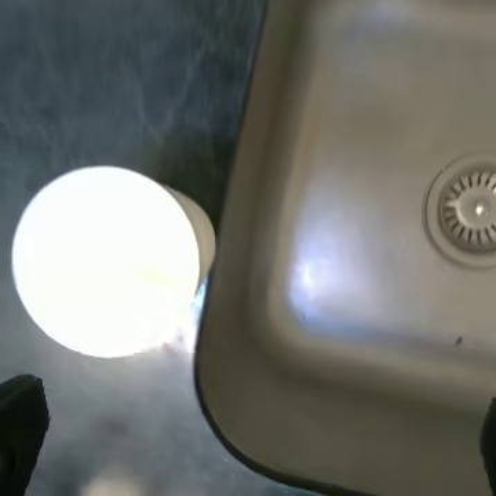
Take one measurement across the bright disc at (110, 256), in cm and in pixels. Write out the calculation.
Physical size ≈ 7.1 cm
Opposite edges: (74, 351), (141, 176)
Size in the image = sqrt((141 - 74)^2 + (351 - 176)^2) = 187 px
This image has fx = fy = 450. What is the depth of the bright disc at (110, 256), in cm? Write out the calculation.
Distance = focal length * physical size / size in the image = 450 * 7.1 / 187 = 17.1 cm
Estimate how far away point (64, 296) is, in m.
0.17
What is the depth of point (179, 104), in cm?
24.2
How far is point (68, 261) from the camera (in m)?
0.17
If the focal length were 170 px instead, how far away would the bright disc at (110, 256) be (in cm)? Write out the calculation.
Distance = focal length * physical size / size in the image = 170 * 7.1 / 187 = 6.5 cm
